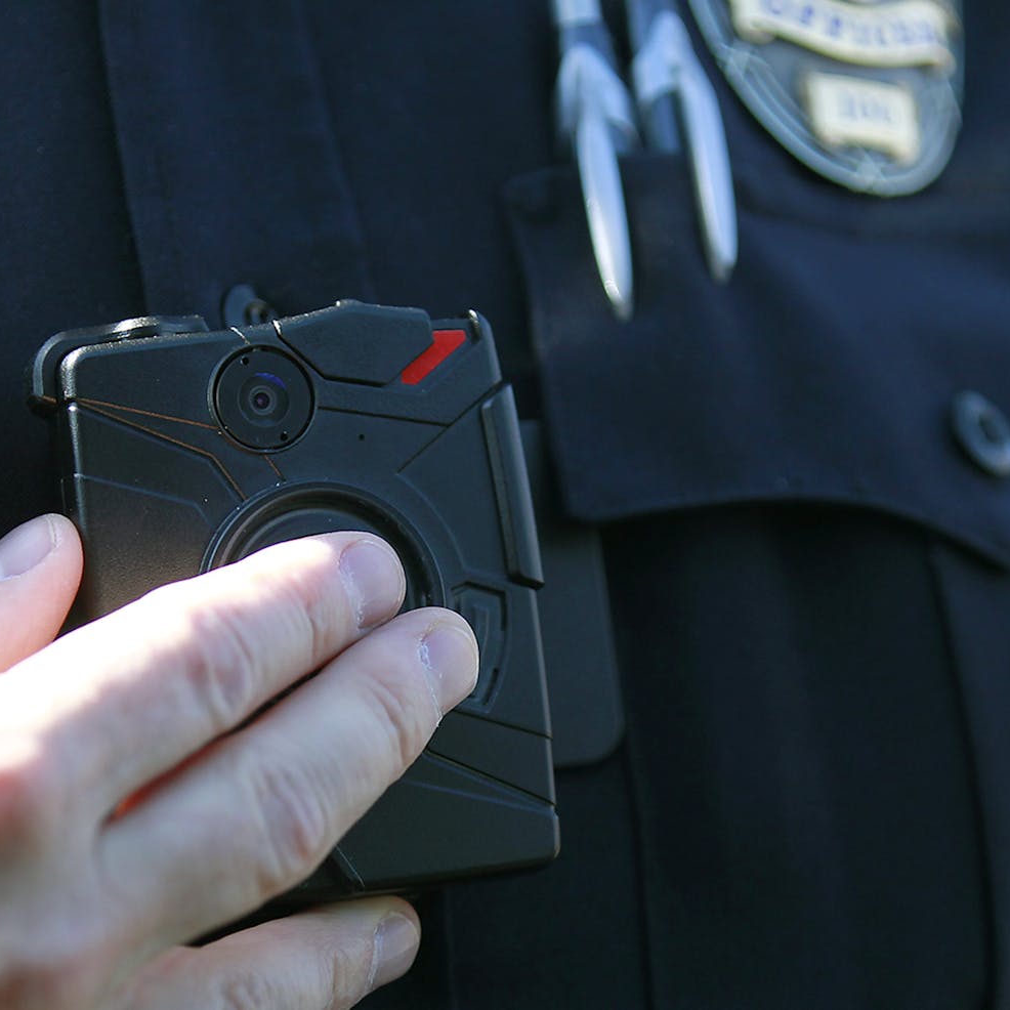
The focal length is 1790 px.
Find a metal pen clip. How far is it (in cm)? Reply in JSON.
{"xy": [698, 130], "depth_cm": 29.7}
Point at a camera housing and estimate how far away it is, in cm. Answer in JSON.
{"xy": [320, 469], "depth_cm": 25.7}
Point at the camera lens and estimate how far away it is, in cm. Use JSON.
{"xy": [263, 397], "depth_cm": 25.4}
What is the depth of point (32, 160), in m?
0.28
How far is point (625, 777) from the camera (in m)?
0.29
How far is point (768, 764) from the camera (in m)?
0.29
